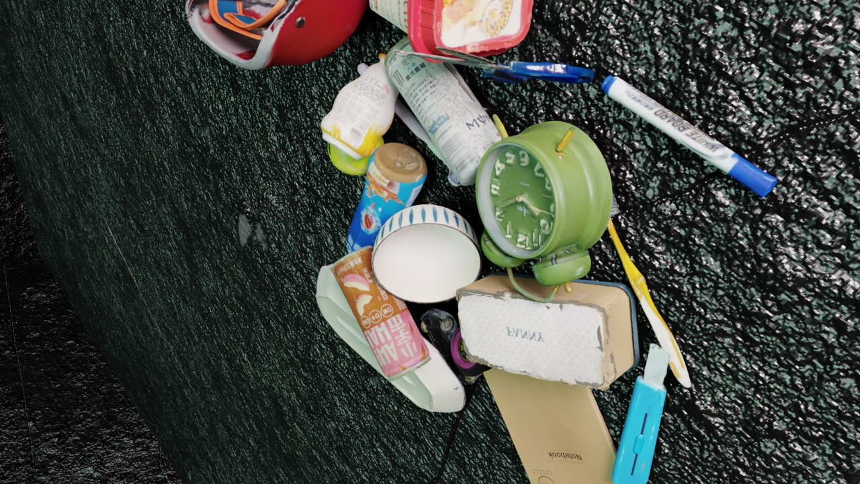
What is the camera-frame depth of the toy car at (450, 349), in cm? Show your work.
Edge pixels: (427, 310), (478, 377)
True size across the line of sight ~ 10.2 cm
Apparent size = sqrt((478 - 427)**2 + (377 - 310)**2) = 84 px
Focal length ~ 620 px
Depth = focal length * true size / apparent size = 620 * 10.2 / 84 = 75.3 cm
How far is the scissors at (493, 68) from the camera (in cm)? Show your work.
Edge pixels: (395, 53), (592, 80)
True size across the line of sight ~ 15.4 cm
Apparent size = sqrt((592 - 395)**2 + (80 - 53)**2) = 199 px
Depth = focal length * true size / apparent size = 620 * 15.4 / 199 = 48.0 cm
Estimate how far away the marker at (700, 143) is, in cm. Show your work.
Edge pixels: (603, 81), (772, 189)
True size across the line of sight ~ 14.8 cm
Apparent size = sqrt((772 - 603)**2 + (189 - 81)**2) = 201 px
Depth = focal length * true size / apparent size = 620 * 14.8 / 201 = 45.7 cm
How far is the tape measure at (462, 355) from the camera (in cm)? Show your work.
Edge pixels: (451, 334), (482, 374)
True size across the line of sight ~ 5.7 cm
Apparent size = sqrt((482 - 451)**2 + (374 - 334)**2) = 51 px
Depth = focal length * true size / apparent size = 620 * 5.7 / 51 = 69.3 cm
